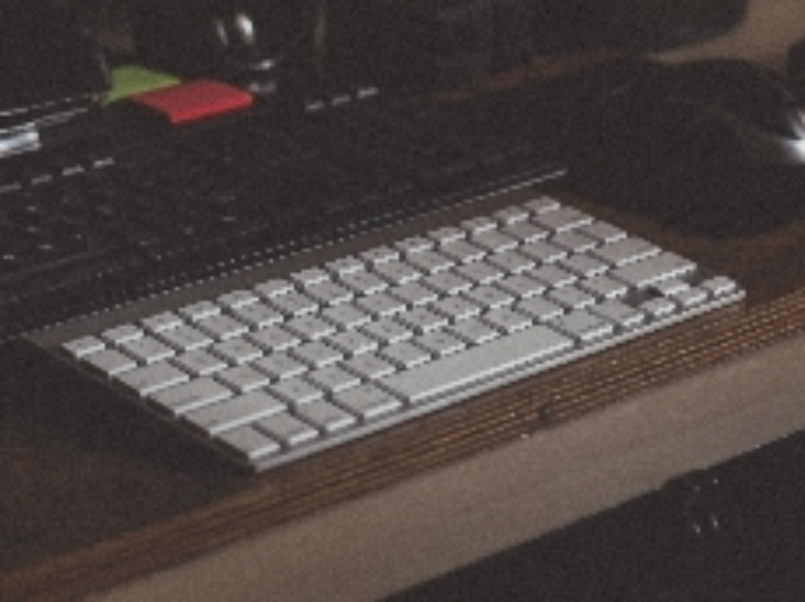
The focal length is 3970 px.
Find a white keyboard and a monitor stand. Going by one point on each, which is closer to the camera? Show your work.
White keyboard: pixel (383, 323), depth ≈ 165.0 cm
Monitor stand: pixel (526, 5), depth ≈ 201.2 cm
Depths: 165.0 < 201.2
Closer to the camera: white keyboard
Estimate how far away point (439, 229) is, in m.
1.748
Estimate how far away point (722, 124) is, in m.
1.821
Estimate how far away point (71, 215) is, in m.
1.723
